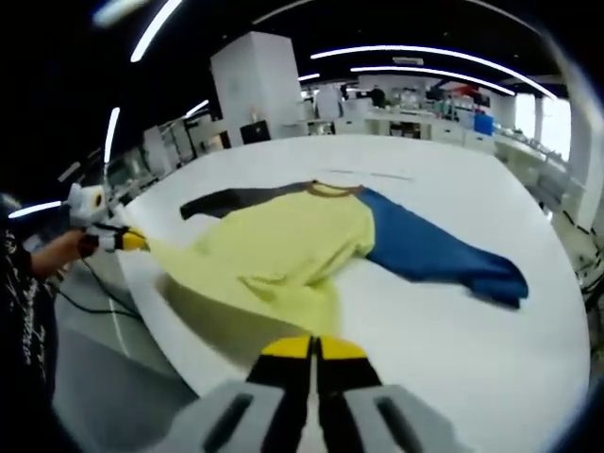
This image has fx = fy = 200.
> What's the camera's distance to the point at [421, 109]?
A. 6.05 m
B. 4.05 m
B.
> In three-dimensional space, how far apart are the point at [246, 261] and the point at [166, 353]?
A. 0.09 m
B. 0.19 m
B.
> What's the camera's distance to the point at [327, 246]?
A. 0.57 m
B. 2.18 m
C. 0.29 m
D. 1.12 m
C.
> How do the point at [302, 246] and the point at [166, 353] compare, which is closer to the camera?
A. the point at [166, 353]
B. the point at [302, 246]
A.
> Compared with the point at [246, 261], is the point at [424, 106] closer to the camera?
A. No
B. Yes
A.
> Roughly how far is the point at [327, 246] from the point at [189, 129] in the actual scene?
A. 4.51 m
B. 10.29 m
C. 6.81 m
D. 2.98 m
C.
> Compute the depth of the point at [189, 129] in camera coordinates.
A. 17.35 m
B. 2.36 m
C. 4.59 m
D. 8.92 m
C.
